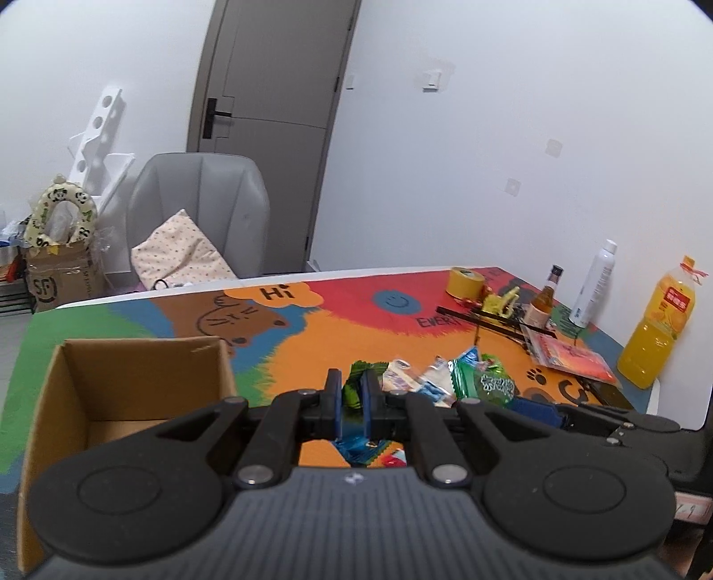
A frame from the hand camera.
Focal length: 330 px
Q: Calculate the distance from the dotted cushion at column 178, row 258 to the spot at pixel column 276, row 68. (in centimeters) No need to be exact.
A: about 137 cm
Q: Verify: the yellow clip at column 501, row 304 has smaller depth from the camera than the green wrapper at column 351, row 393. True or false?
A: false
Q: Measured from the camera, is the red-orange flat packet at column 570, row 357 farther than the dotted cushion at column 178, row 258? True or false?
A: false
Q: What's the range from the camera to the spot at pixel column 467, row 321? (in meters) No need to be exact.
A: about 0.61 m
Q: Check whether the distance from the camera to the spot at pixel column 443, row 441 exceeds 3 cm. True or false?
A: true
